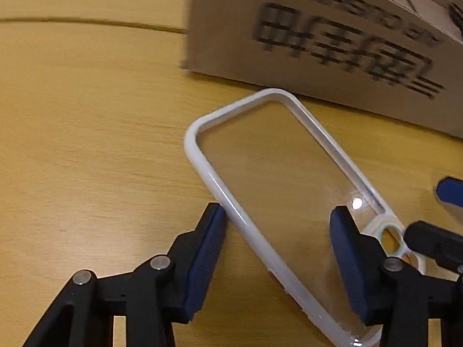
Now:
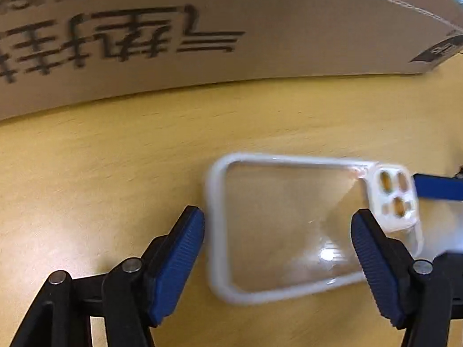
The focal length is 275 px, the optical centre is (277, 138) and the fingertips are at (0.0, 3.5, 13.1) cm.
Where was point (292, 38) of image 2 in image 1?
out of view
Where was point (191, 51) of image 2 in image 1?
[413, 89]
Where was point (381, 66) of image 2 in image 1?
out of view
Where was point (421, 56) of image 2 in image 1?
out of view
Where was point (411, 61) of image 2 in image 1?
out of view
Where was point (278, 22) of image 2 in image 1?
[461, 87]
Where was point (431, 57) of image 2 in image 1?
out of view
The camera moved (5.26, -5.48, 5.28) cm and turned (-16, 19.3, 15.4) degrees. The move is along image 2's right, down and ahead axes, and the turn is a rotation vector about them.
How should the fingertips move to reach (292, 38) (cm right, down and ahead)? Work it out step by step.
In image 1: out of view, so can't triangulate
Depth ≈ 13.0 cm
Right of the camera ≈ 0.8 cm
Down from the camera ≈ -4.9 cm
From the fingertips = (right, down, depth) - fingertips = (0.8, -4.9, 13.0) - (0.0, 3.5, 13.1) = (0.8, -8.4, -0.1) cm
Would closing now pinch that exact spot? no
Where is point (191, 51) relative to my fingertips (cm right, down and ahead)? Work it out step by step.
In image 1: (413, 89)
Lens distortion: too large to triangulate
Depth ≈ 11.1 cm
Right of the camera ≈ -3.7 cm
Down from the camera ≈ -3.8 cm
From the fingertips = (right, down, depth) - fingertips = (-3.7, -3.8, 11.1) - (0.0, 3.5, 13.1) = (-3.7, -7.3, -2.0) cm
Would closing now pinch that exact spot? no
